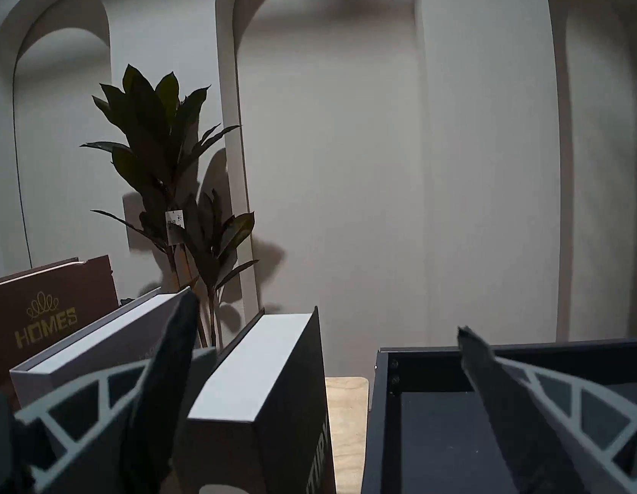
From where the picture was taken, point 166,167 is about 130.3 centimetres away.
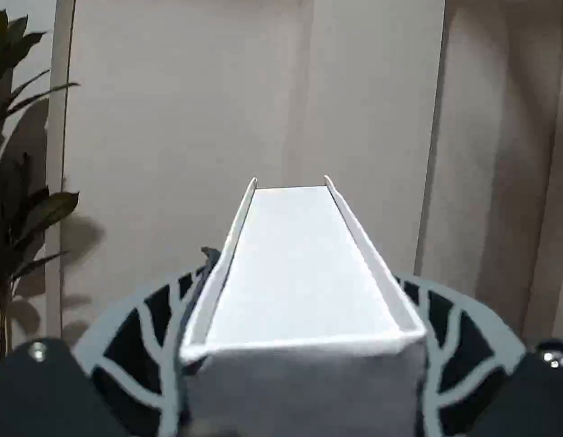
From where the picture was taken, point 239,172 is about 163.9 centimetres away.
